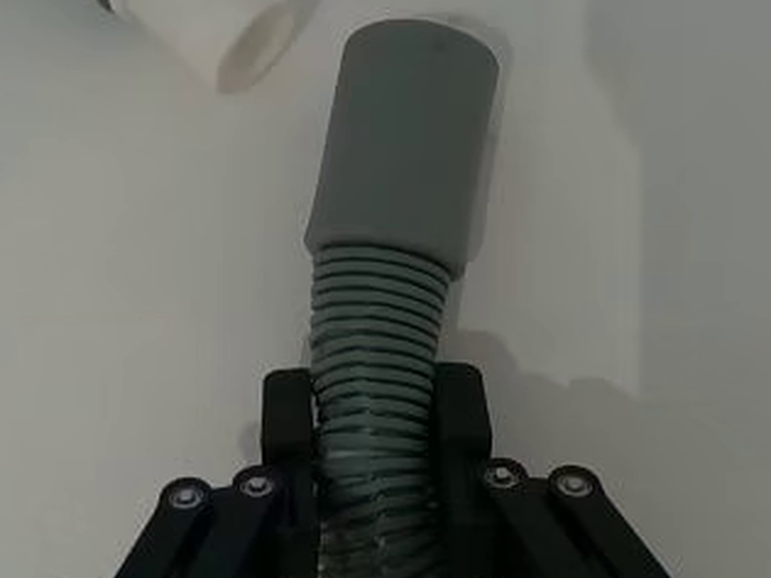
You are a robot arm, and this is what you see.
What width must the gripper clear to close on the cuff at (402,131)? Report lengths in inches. approx. 1.1in
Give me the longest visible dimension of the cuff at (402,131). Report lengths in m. approx. 0.042m
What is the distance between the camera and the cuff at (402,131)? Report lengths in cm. approx. 16.8cm
